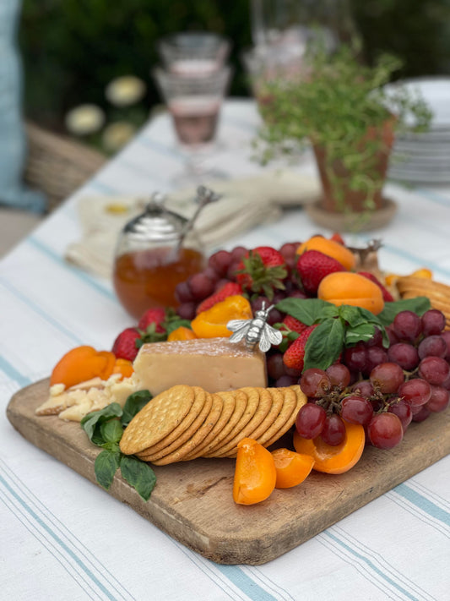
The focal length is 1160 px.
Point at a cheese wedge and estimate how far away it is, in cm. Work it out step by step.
Pixel: (199, 365)
Edge pixels: (133, 365), (265, 365)
Apparent size = 265 - 133 = 132 px
True size ≈ 10.5 cm
Depth = focal length · true size / apparent size = 1160 · 10.5 / 132 = 92.3 cm
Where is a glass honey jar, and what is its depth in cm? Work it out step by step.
Pixel: (154, 259)
Edge pixels: (132, 316), (172, 212)
Apparent size = √((172 - 132)² + (316 - 212)²) = 111 px
True size ≈ 10.8 cm
Depth = focal length · true size / apparent size = 1160 · 10.8 / 111 = 112.9 cm
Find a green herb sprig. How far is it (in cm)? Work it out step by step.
Pixel: (343, 325)
Edge pixels: (290, 337), (429, 307)
Apparent size = √((429 - 290)² + (337 - 307)²) = 142 px
True size ≈ 11.2 cm
Depth = focal length · true size / apparent size = 1160 · 11.2 / 142 = 91.5 cm
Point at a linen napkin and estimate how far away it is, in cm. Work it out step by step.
Pixel: (209, 224)
Edge pixels: (67, 247), (318, 186)
Apparent size = √((318 - 67)² + (247 - 186)²) = 258 px
True size ≈ 31.0 cm
Depth = focal length · true size / apparent size = 1160 · 31.0 / 258 = 139.4 cm
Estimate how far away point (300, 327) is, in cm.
95.4
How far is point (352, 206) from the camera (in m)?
1.356
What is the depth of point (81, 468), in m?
0.911
